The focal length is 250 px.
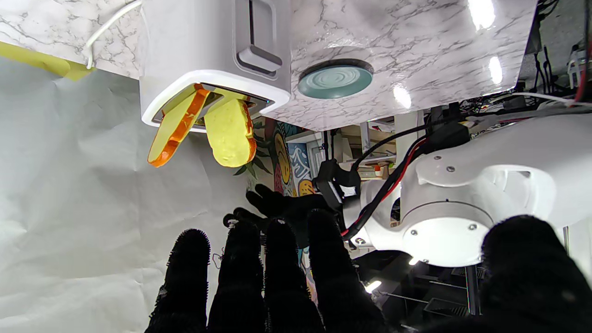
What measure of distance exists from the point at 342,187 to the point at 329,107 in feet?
2.100

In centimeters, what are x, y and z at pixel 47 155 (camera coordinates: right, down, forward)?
(-65.9, -3.9, 67.8)

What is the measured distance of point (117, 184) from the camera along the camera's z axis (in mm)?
797

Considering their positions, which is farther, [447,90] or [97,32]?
[447,90]

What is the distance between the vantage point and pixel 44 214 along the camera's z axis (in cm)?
66.1

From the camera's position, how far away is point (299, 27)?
17.04 inches

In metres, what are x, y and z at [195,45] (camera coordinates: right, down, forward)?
(-0.086, -0.115, 0.233)

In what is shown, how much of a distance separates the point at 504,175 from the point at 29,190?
0.957 m

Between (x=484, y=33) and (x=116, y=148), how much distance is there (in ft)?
3.341

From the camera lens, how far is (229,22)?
24.0 cm

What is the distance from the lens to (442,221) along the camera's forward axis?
8.46 inches

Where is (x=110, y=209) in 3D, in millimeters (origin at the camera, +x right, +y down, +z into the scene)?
(-541, 120, 761)

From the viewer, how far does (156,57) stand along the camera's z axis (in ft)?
0.975

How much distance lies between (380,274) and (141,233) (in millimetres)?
4774

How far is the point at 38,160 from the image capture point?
0.660 m

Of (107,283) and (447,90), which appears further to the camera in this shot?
(447,90)

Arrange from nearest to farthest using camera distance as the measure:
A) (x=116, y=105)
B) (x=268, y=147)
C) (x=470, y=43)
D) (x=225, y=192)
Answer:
(x=470, y=43) < (x=116, y=105) < (x=225, y=192) < (x=268, y=147)

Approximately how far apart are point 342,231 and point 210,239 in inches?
29.03

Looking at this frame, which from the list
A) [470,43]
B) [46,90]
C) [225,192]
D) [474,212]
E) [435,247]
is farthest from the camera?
[225,192]

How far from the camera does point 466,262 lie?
23.4cm

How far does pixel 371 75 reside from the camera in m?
0.580

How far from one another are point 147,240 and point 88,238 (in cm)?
15.1

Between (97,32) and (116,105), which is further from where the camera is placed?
(116,105)
